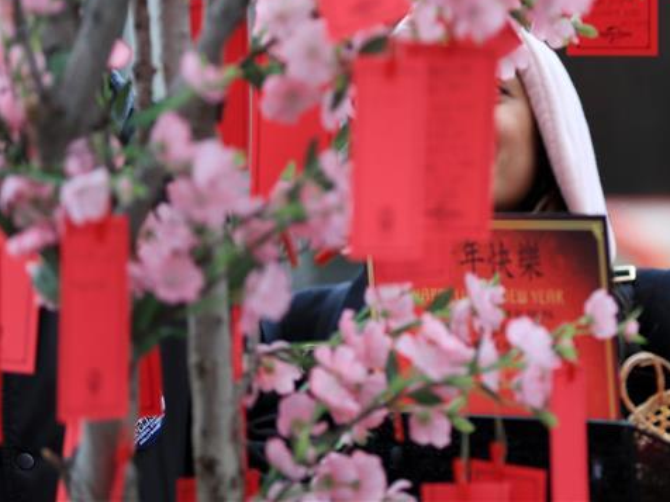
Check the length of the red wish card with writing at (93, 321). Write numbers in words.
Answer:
Twelve centimetres
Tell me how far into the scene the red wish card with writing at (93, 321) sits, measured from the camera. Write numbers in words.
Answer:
One hundred fifty-one centimetres
